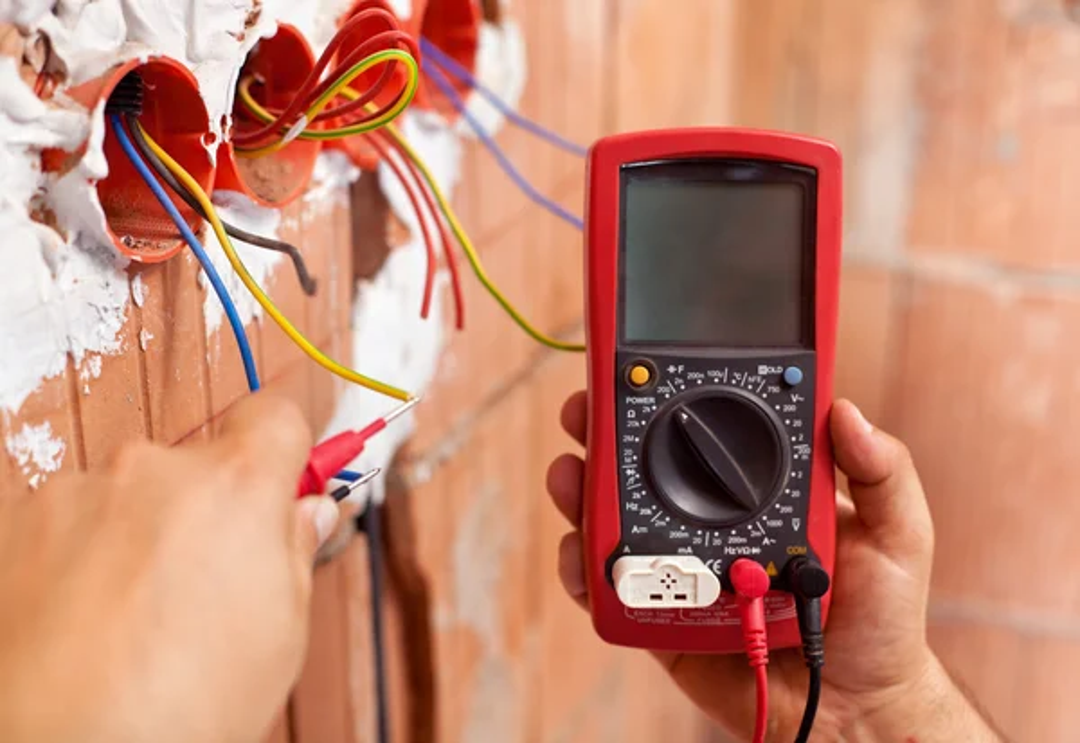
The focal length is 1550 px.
> How far would I have to move to get from the yellow electrical wire seen at (258, 288) to the multimeter seen at (706, 376) in a straight line?
184 millimeters
> Quick check: how far is the blue electrical wire seen at (204, 263) from pixel (758, 538)?
239 millimeters
> Which has the larger distance to the camera, the multimeter seen at (706, 376) or the blue electrical wire seen at (204, 263)?
The multimeter
> what depth is the yellow electrical wire seen at (258, 288) at
506 millimeters
> Pixel (704, 623) — depth?
601 millimeters
> I'd like the distance from the camera to pixel (629, 177).
597 millimeters
> distance pixel (629, 177) and pixel (704, 623)
176 millimeters
> How far away does pixel (758, 538) sit from the point where this was shot?
598 millimeters
